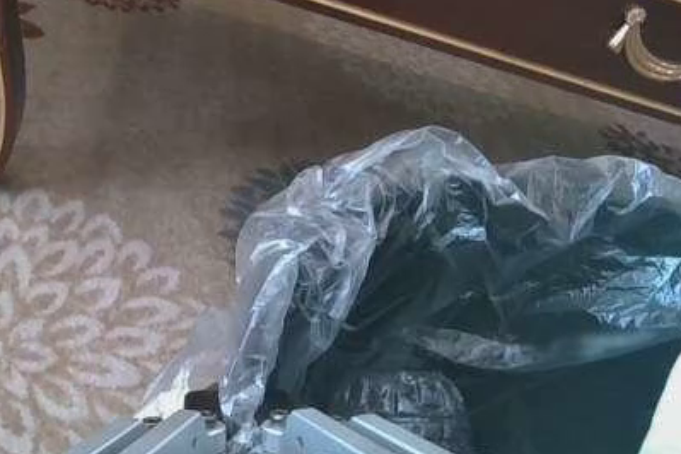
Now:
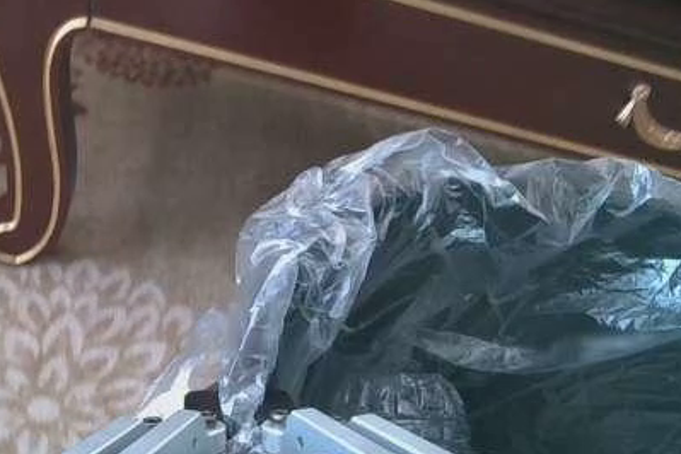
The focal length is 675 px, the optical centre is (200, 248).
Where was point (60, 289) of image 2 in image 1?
[7, 220]
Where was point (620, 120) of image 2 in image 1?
[611, 46]
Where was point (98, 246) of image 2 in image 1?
[49, 176]
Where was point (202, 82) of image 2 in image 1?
[168, 9]
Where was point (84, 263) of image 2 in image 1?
[34, 194]
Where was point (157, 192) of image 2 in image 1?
[117, 121]
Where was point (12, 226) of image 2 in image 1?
out of view
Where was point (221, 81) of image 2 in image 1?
[188, 8]
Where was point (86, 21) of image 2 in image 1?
out of view
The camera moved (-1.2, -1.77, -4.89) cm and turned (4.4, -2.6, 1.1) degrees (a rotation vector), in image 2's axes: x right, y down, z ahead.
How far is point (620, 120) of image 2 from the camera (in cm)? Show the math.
Same point in image 1: (611, 46)
Lens distortion: small
With the camera's turn undone = (611, 46) rotated by (-4.4, 2.6, -1.1) degrees = (642, 88)
Disparity in y = 88 − 120 = -32 px
Pixels from centre = 88 − 248 = -160 px
Depth = (focal length × move down − pixels from centre × move ahead) ÷ disparity = (675 × (-1.77) − (-160) × (-4.89)) ÷ (-32) = (-1194.75 − 782.4) ÷ (-32) = -1977.15 ÷ (-32) = 61.8 cm
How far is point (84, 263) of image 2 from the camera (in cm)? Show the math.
Same point in image 1: (34, 194)
Lens distortion: small
With the camera's turn undone = (34, 194) rotated by (-4.4, 2.6, -1.1) degrees = (66, 249)
Disparity in x = 66 − 84 = -18 px
Pixels from centre = 66 − 200 = -134 px
Depth = (focal length × move right − pixels from centre × move ahead) ÷ disparity = (675 × (-1.2) − (-134) × (-4.89)) ÷ (-18) = (-810 − 655.26) ÷ (-18) = -1465.26 ÷ (-18) = 81.4 cm
